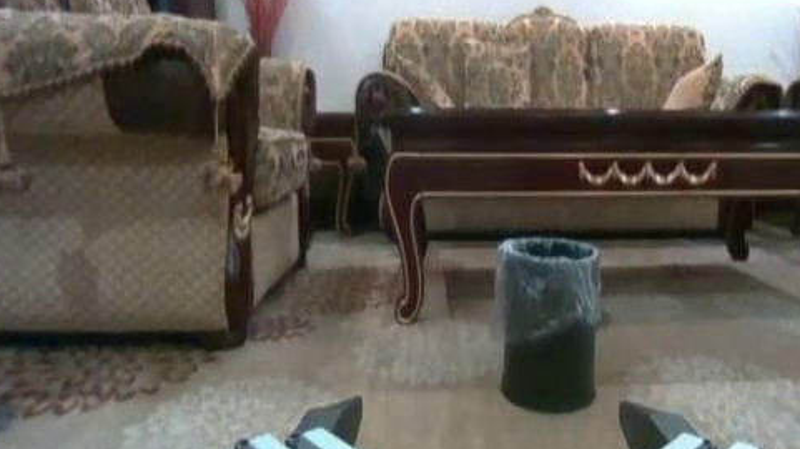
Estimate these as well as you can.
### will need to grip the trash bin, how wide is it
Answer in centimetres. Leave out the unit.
20.5

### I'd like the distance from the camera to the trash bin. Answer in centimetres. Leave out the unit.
115.4

